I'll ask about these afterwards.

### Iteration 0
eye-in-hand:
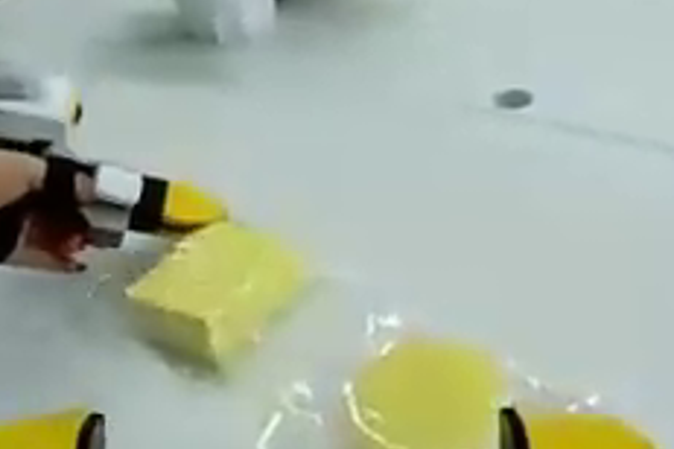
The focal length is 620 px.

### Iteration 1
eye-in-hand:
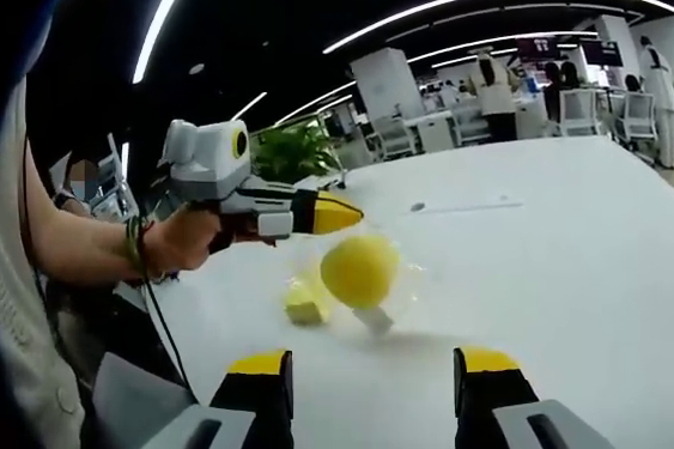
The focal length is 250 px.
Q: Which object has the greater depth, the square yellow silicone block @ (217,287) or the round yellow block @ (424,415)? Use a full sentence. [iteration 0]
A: Of the two, the square yellow silicone block @ (217,287) and the round yellow block @ (424,415), the farther is the square yellow silicone block.
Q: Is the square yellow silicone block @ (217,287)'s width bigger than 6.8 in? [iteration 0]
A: no
